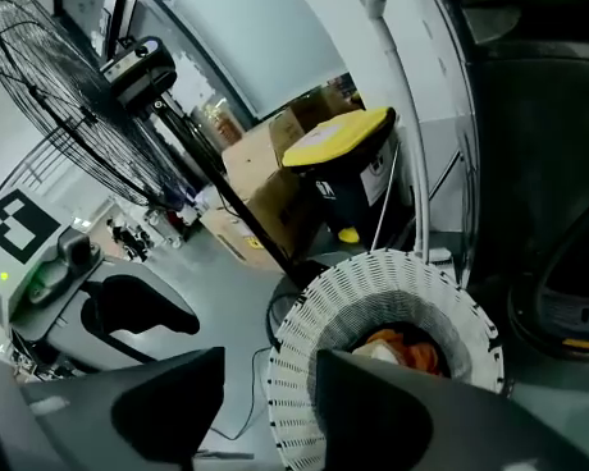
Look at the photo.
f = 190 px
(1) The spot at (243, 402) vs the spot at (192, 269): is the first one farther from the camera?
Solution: No.
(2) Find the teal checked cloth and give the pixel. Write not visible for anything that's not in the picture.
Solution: not visible
